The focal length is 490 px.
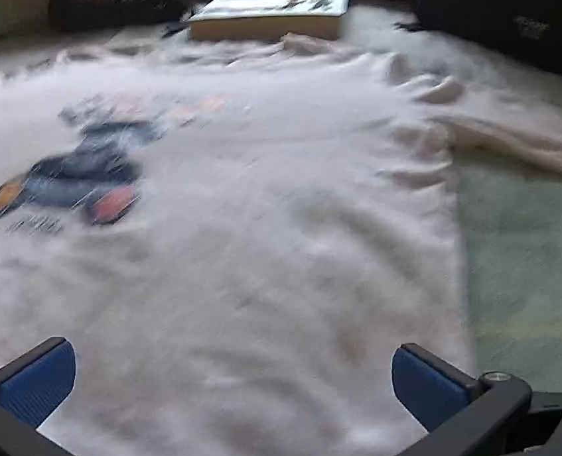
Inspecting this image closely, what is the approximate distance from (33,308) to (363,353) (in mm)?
140

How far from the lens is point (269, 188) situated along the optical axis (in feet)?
0.872

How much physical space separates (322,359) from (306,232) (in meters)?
0.073

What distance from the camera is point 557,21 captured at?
48.4 cm

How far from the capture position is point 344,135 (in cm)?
31.4

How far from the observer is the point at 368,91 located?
377 mm

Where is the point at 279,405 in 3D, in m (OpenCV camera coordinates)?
(0.000, 0.062, 0.166)

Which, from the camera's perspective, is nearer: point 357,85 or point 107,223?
point 107,223

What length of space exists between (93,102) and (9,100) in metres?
0.096

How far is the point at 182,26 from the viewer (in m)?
0.595

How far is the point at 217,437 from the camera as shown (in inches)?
6.10

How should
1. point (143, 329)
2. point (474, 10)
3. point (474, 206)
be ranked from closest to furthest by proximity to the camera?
1. point (143, 329)
2. point (474, 206)
3. point (474, 10)

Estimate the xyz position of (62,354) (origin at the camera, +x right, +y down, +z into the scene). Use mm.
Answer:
(-56, 33, 116)

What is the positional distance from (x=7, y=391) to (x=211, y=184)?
0.626 feet

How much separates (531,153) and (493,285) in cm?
13.8

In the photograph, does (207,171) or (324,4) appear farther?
(324,4)

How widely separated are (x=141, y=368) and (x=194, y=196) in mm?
111

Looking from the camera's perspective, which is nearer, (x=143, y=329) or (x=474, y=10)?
(x=143, y=329)

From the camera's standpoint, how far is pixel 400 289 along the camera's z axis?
0.207 m

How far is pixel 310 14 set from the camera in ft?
1.738

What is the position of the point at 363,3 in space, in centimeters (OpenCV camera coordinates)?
(13.1, -33.8, 68.8)

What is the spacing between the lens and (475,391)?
0.306 feet

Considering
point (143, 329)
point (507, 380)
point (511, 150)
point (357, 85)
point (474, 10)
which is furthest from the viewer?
point (474, 10)
